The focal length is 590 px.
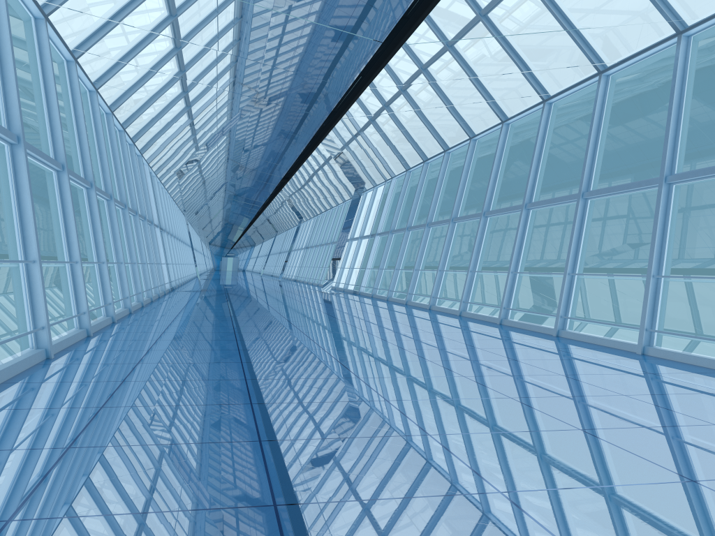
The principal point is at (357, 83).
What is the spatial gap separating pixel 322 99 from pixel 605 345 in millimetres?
5483

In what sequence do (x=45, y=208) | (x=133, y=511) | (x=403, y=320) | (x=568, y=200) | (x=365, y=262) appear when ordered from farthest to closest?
(x=365, y=262)
(x=45, y=208)
(x=403, y=320)
(x=568, y=200)
(x=133, y=511)

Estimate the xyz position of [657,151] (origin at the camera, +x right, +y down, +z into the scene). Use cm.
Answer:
(2197, 493, 4331)

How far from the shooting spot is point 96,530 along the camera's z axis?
219cm

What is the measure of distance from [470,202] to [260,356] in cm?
2966

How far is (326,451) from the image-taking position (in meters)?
3.18

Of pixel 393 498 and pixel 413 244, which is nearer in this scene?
pixel 393 498

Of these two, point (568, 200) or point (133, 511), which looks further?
point (568, 200)

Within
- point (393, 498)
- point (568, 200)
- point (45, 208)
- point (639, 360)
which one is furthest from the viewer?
point (45, 208)

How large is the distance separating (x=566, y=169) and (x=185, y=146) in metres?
29.5

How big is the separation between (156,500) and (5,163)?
24.8 m

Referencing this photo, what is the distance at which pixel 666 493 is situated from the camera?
8.82ft

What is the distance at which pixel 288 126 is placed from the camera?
12.1 metres

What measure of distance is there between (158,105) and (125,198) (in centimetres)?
286

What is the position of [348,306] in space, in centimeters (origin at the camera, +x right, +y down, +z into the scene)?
(-25, 578, 1538)

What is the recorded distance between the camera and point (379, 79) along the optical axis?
8588mm

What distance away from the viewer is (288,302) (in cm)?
1627

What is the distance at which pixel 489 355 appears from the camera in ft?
22.8

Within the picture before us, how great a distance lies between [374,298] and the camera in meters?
19.7

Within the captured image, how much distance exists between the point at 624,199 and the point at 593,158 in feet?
111

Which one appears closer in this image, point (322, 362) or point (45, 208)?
point (322, 362)

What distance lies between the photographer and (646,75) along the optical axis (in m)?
46.0

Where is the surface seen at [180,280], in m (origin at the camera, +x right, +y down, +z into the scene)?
(-6.46, 7.17, 21.58)
